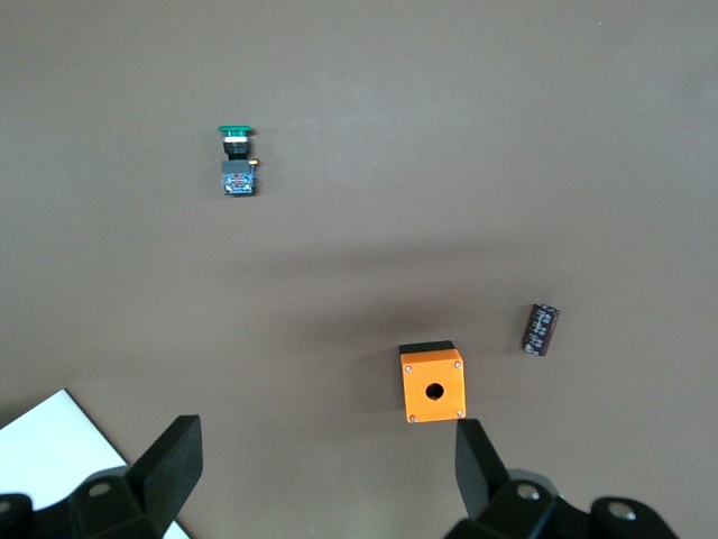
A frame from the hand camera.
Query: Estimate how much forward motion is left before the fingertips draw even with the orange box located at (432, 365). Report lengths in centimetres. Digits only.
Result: 34.5
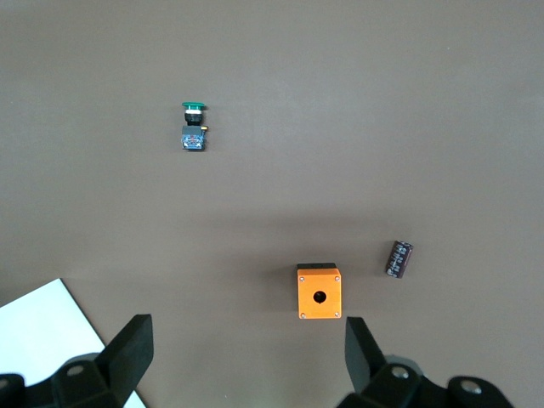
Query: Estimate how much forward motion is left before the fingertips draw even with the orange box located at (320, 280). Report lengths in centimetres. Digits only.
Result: 37.7
